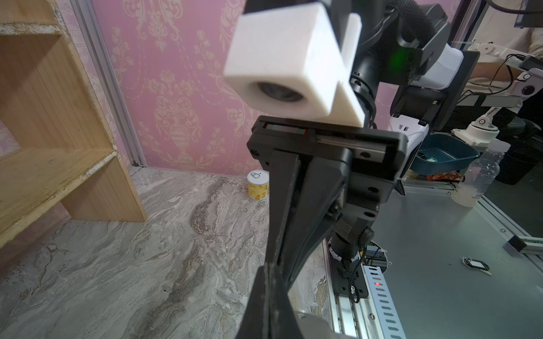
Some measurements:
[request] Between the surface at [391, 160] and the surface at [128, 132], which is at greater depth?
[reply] The surface at [128, 132]
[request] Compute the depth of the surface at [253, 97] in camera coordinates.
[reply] 75 millimeters
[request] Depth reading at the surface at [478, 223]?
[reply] 569 millimeters
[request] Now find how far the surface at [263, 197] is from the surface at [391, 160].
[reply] 529 millimeters
